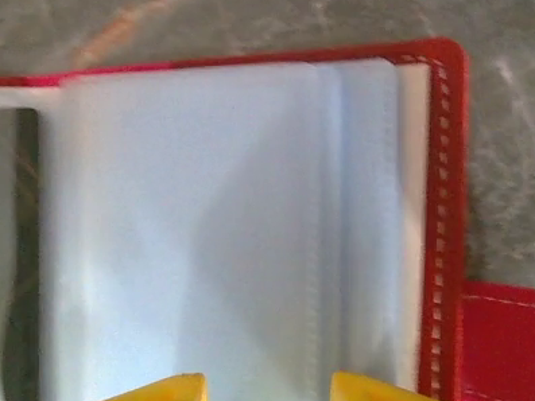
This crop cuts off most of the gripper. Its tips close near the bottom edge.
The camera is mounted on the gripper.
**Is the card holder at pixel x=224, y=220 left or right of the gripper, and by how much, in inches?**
Left by 0.3 in.

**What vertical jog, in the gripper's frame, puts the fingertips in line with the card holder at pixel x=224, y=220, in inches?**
Up by 1.0 in.

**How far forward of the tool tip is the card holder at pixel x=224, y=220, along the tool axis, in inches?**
0.7 in.

